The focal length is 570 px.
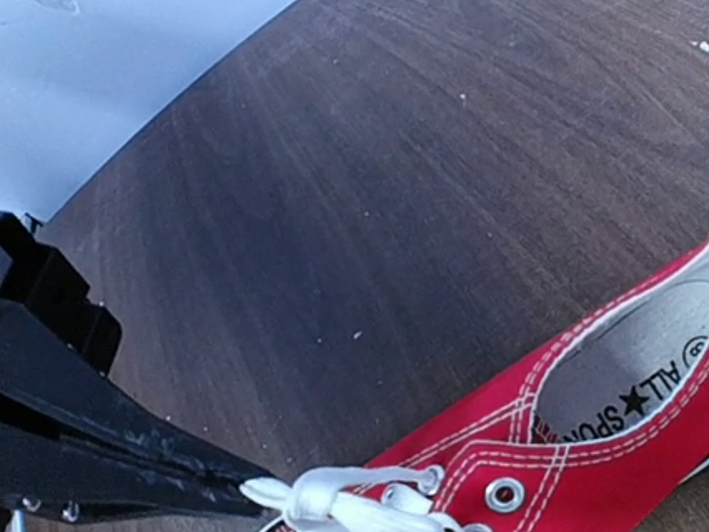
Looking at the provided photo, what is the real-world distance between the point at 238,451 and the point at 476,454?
166 millimetres

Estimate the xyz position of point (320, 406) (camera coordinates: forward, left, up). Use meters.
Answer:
(0.257, 0.016, -0.065)

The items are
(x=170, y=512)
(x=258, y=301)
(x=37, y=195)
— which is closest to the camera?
(x=170, y=512)

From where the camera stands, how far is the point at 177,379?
1.040 feet

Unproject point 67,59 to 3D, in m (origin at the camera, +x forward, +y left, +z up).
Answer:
(0.506, 0.300, 0.208)

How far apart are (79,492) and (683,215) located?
0.771 ft

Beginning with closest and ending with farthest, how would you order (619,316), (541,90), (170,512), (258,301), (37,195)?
1. (170,512)
2. (619,316)
3. (541,90)
4. (258,301)
5. (37,195)

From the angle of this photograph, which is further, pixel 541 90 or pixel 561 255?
pixel 541 90

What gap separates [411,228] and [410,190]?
26mm

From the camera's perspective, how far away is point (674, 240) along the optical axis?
0.678 ft

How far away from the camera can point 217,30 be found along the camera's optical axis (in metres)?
0.547

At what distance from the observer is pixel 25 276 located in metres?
0.152

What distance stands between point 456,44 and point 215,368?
0.820ft

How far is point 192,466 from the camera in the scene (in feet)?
0.401

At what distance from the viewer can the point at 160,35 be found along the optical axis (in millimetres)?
528

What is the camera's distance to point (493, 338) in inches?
9.05

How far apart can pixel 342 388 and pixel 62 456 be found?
0.156 metres

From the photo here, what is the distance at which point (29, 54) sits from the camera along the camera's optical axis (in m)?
0.486

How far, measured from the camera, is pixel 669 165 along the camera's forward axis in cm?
22.4

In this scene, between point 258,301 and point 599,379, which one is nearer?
point 599,379

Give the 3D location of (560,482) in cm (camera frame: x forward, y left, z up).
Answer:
(12.8, -5.0, -5.5)

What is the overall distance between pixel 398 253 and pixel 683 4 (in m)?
0.223

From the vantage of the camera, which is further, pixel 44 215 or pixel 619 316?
pixel 44 215
